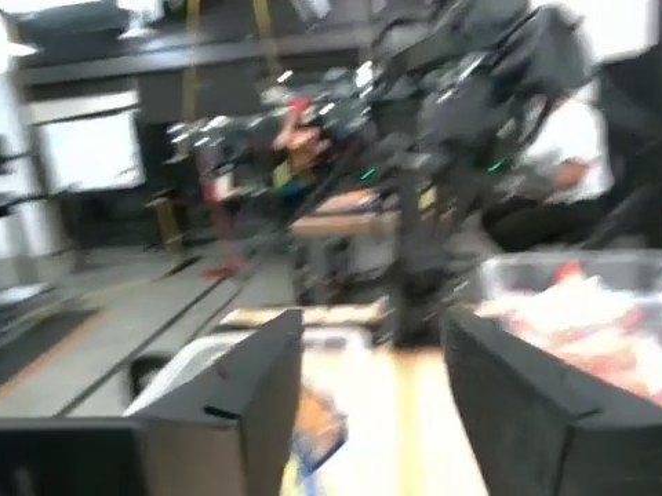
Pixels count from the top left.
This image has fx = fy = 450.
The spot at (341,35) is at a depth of 4.81 m.
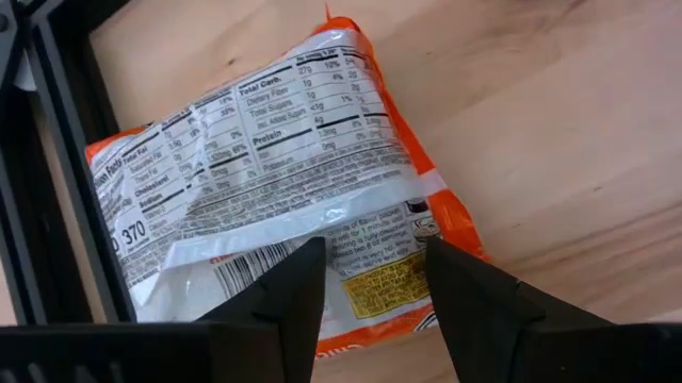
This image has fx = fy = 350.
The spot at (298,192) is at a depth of 0.11 m.
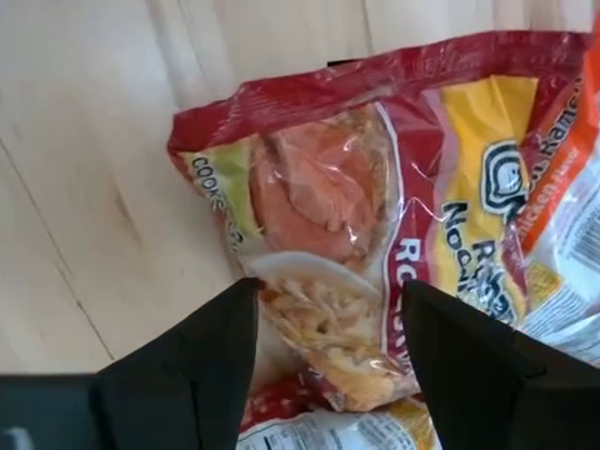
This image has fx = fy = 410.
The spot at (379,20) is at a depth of 0.14 m.
